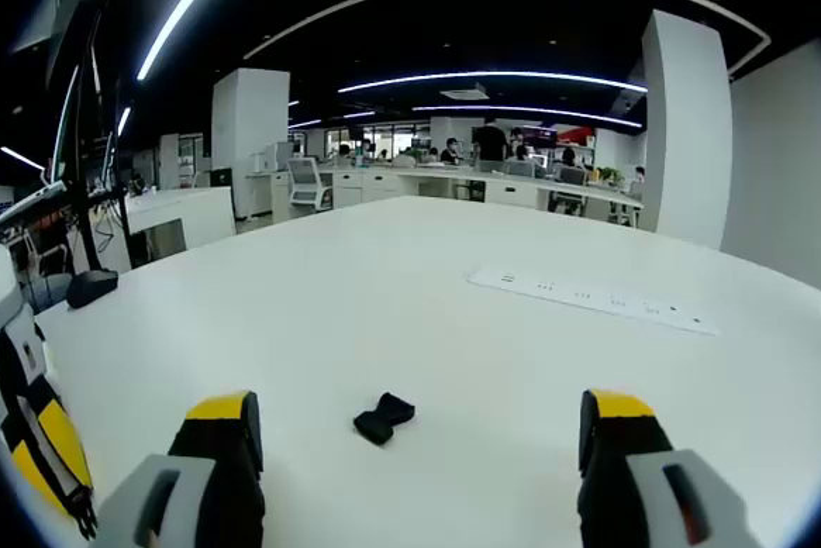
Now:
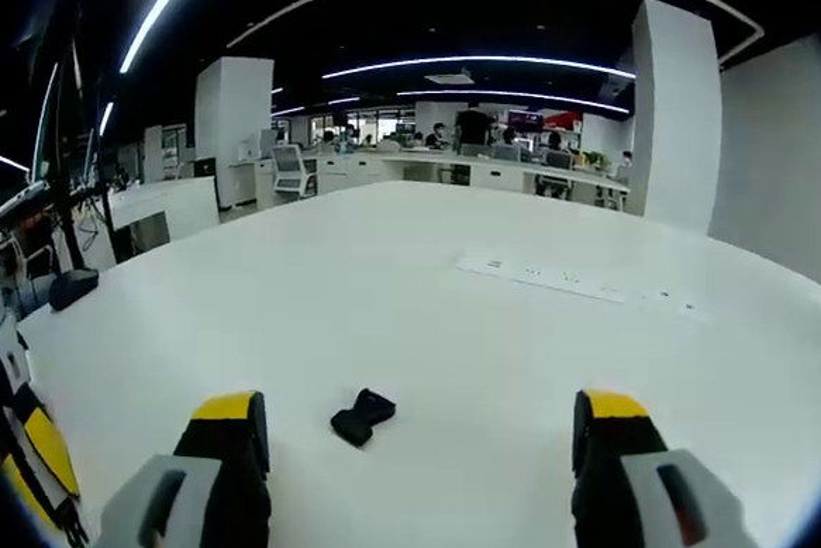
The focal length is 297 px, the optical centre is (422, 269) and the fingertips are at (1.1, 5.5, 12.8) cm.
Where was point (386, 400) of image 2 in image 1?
[405, 403]
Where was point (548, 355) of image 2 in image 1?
[557, 365]
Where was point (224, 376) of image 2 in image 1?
[235, 379]
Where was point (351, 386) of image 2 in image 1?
[372, 392]
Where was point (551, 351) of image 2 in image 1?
[560, 361]
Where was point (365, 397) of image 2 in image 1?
[386, 400]
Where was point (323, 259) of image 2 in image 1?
[341, 273]
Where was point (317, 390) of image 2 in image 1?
[339, 393]
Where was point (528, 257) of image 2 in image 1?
[541, 272]
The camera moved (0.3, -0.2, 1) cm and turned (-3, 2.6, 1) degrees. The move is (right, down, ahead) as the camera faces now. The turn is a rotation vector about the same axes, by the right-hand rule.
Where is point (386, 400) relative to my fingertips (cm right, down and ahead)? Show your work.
In image 1: (405, 403)
Lens distortion: small
Corrected for the turn = (405, 403) rotated by (3, -2.6, -1) degrees = (394, 386)
Parallax in y = 386 - 400 = -14 px
Pixels from centre = 386 - 269 = 117 px
Depth = (focal length * move down - pixels from centre * move ahead) / parallax = (297 * (-0.2) - 117 * 1) / (-14) = (-59.4 - 117) / (-14) = -176.4 / (-14) = 12.6 cm
Right of the camera: about -1.6 cm
Down from the camera: about 6.0 cm
Offset = (right, down, depth) - fingertips = (-1.6, 6.0, 12.6) - (1.1, 5.5, 12.8) = (-2.7, 0.5, -0.2) cm
Would closing now pinch that exact spot? maybe
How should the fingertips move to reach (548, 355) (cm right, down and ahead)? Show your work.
In image 1: (557, 365)
Lens distortion: too large to triangulate
Depth: about 17.6 cm
Right of the camera: about 8.3 cm
Down from the camera: about 5.7 cm
Offset = (right, down, depth) - fingertips = (8.3, 5.7, 17.6) - (1.1, 5.5, 12.8) = (7.2, 0.2, 4.8) cm
Would closing now pinch that exact spot? no
